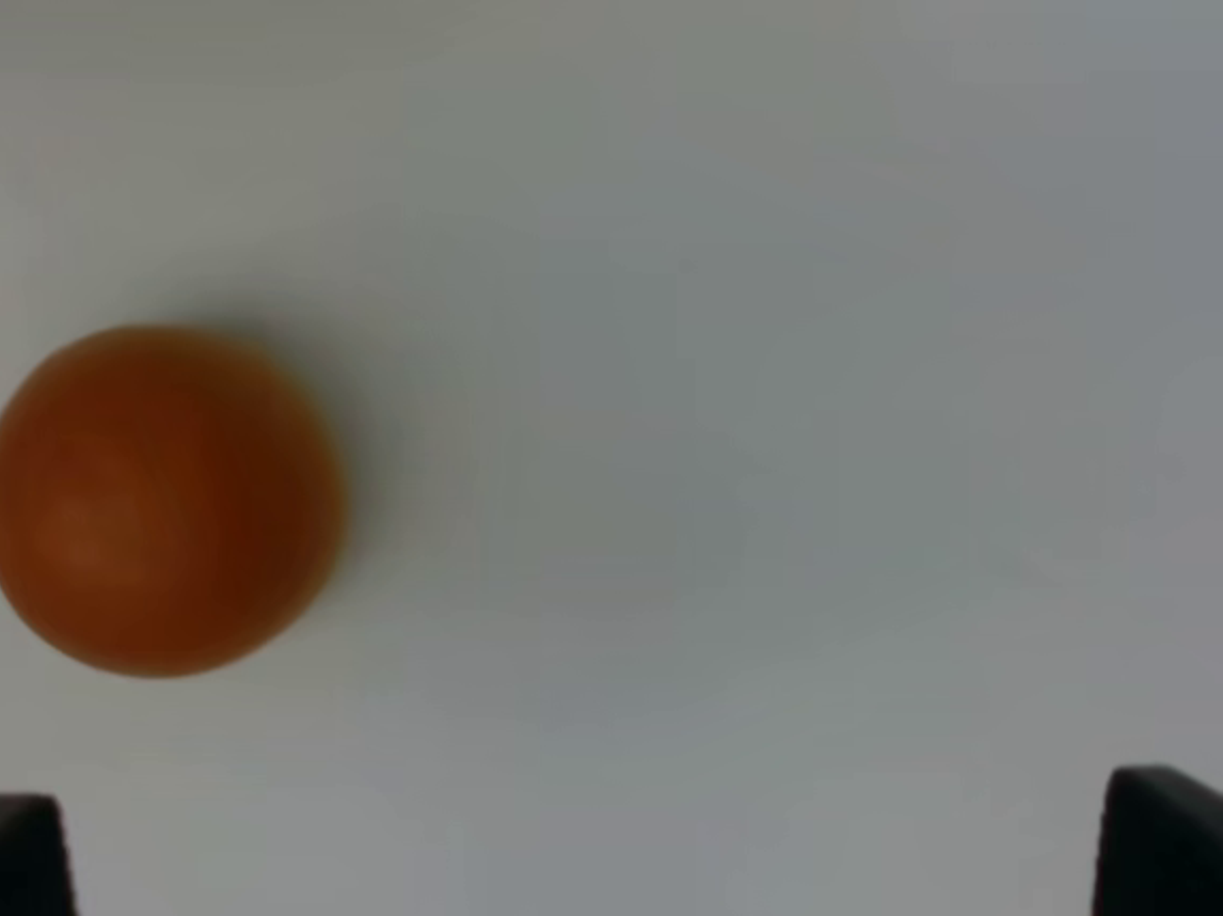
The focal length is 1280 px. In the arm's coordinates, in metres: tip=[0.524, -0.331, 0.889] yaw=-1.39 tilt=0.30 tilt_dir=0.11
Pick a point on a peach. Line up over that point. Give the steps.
Peach: at (156, 498)
Where the gripper would land: (542, 596)
Gap right in the picture ~ -0.068 m
Gap up in the picture ~ 0.026 m
Picture right, in the arm's axes = (cos(yaw), sin(yaw)) = (cos(-1.39), sin(-1.39)) = (0.180, -0.984)
Picture up, in the arm's axes = (-sin(yaw), cos(yaw)) = (0.984, 0.180)
Move = gap right * picture right + gap up * picture up = -0.068 * (0.180, -0.984) + 0.026 * (0.984, 0.180) = (0.013, 0.072) m
Goal = tip + move = (0.524, -0.331) + (0.013, 0.072) = (0.537, -0.259) m
Distance to move = sqrt(0.013**2 + 0.072**2) = 0.073 m
Lined up already (within 0.02 m)? 0.073 >= 0.02, so no
